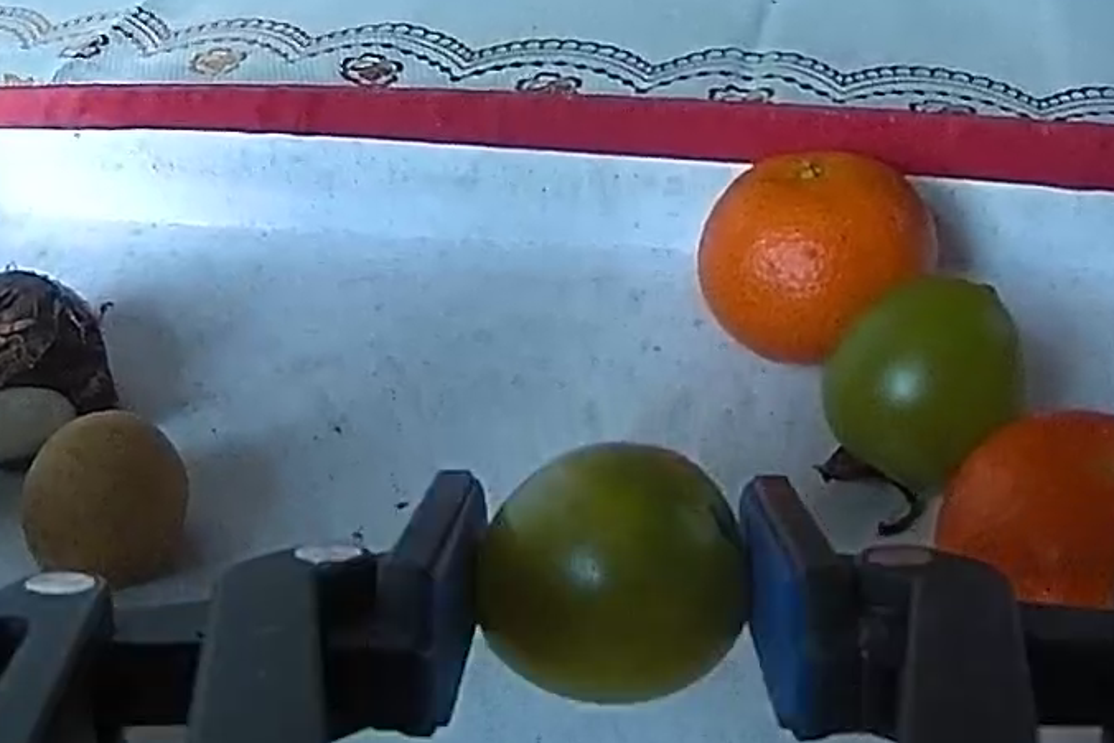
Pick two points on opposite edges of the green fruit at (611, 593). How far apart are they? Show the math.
Actual size ≈ 2.8 cm
Edge pixels: (611, 443), (611, 702)
Size in the image = 702 - 443 = 259 px
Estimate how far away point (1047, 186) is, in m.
0.241
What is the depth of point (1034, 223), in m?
0.242
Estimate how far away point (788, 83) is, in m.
0.326
